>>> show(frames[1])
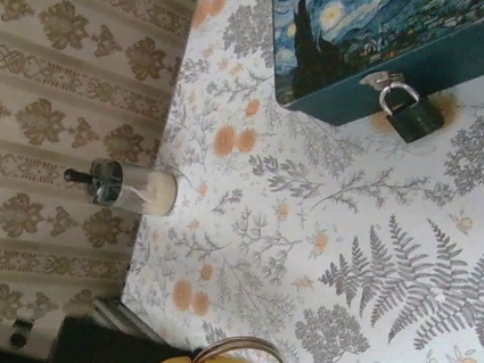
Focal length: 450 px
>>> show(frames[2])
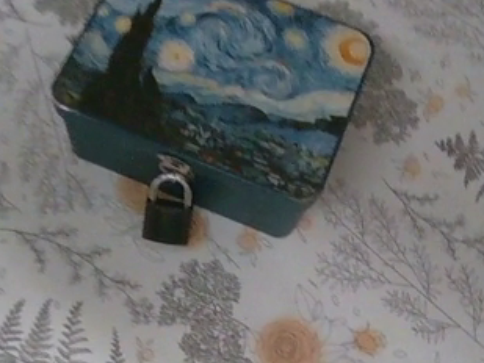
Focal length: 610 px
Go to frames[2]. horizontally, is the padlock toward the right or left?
left
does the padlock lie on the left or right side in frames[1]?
right
